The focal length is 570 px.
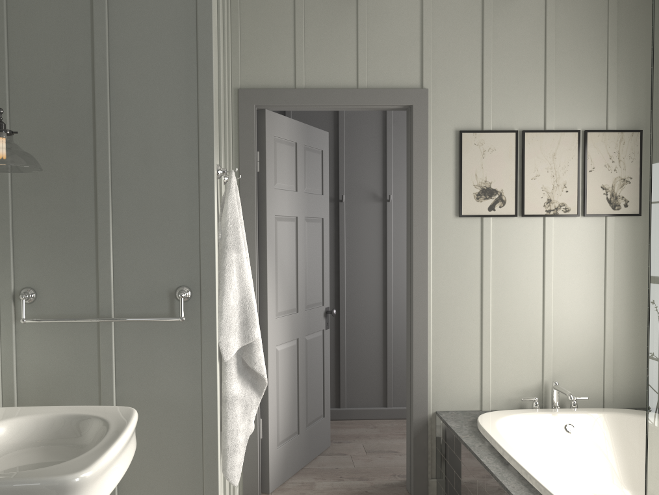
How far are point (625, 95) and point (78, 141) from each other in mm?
2803

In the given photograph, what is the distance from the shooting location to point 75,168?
196 centimetres

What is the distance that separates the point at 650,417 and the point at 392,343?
9.87ft

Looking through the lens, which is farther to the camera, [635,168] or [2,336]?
[635,168]

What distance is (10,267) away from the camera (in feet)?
6.35

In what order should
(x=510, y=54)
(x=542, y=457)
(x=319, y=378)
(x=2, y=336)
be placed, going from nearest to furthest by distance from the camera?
1. (x=2, y=336)
2. (x=542, y=457)
3. (x=510, y=54)
4. (x=319, y=378)

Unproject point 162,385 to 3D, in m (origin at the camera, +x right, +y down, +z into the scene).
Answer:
(-0.60, 0.49, 2.01)

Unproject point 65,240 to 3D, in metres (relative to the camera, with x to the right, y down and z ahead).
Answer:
(-0.93, -0.02, 1.97)

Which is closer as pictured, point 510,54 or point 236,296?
point 236,296

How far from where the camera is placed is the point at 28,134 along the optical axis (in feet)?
6.39

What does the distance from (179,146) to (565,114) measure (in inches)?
85.8

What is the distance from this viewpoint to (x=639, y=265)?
325 cm

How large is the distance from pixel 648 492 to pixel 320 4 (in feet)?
8.53

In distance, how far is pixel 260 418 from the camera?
10.3 ft

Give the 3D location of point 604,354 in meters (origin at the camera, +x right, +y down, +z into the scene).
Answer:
(1.50, 0.58, 3.24)

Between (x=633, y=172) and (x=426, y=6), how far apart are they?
143 cm

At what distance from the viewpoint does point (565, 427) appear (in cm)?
301

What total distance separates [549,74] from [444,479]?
2.20 metres

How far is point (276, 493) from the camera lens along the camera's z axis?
314cm

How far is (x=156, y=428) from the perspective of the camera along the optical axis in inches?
79.1

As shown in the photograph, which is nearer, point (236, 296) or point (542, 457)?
point (236, 296)

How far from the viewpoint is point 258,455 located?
3050 millimetres

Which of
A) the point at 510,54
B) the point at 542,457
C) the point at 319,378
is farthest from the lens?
the point at 319,378
